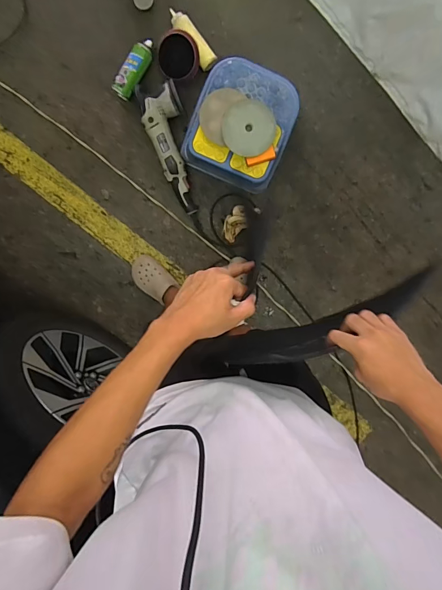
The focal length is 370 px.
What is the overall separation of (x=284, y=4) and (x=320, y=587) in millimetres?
1403

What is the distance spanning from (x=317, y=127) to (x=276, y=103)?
0.616ft

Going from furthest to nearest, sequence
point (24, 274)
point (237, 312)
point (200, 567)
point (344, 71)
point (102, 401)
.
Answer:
point (24, 274), point (344, 71), point (237, 312), point (102, 401), point (200, 567)

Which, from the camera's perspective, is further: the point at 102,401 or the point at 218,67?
the point at 218,67

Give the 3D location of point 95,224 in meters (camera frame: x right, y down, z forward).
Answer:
(-0.438, -0.247, 1.255)

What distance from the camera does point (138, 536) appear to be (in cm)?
29.8

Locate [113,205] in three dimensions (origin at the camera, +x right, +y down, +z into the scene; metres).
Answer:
(-0.369, -0.309, 1.234)

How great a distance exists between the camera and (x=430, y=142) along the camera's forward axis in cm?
92.4

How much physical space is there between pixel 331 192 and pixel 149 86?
68.9 centimetres

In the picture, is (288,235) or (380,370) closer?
(380,370)

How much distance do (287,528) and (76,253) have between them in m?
1.191

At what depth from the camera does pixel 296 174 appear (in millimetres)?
1232

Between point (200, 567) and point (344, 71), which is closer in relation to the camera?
point (200, 567)

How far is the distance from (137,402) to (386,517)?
0.857ft

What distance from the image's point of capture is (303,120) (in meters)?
1.189

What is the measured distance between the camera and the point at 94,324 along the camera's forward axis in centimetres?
137.9

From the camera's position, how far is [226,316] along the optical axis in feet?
1.539

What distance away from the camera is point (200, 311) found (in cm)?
46.1

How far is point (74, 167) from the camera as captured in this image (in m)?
1.214

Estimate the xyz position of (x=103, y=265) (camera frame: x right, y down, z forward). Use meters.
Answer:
(-0.422, -0.106, 1.299)

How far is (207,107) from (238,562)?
3.199ft

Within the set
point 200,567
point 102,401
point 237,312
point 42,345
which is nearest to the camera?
point 200,567

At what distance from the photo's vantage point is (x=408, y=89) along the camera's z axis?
86.1cm
